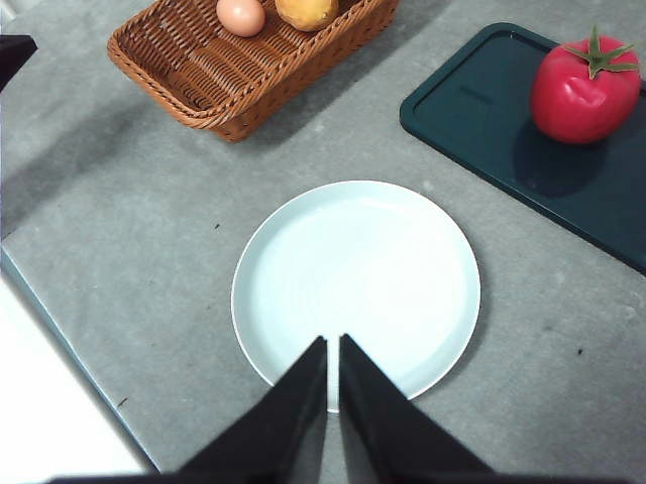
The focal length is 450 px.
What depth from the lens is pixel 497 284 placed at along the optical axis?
34.2cm

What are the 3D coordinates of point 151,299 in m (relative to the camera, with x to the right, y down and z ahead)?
(-0.151, 0.050, 0.384)

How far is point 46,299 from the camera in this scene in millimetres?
401

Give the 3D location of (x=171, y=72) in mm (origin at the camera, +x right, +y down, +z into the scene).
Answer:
(-174, -184, 498)

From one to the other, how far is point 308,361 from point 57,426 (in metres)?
0.332

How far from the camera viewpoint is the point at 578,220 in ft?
1.144

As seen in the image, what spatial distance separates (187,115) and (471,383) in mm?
311

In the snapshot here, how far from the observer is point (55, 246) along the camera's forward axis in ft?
1.405

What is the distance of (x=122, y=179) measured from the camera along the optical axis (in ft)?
1.491

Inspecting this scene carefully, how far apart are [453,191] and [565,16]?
0.777 feet

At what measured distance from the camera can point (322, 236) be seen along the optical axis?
38.2cm

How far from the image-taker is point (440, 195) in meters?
0.386

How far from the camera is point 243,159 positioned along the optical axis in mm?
441

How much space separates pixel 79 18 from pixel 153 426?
54.8cm

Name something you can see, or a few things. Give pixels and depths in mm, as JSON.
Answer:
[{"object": "dark tray", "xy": [474, 112], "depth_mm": 417}, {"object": "counter", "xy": [132, 253], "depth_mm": 410}, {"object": "tomato", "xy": [584, 90], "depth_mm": 331}, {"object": "white plate", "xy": [355, 283], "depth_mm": 357}]

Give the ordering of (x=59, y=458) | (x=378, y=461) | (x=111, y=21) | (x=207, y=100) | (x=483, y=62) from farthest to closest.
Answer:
(x=111, y=21), (x=207, y=100), (x=483, y=62), (x=59, y=458), (x=378, y=461)

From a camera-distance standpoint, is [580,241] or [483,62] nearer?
[580,241]

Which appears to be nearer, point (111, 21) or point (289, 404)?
point (289, 404)
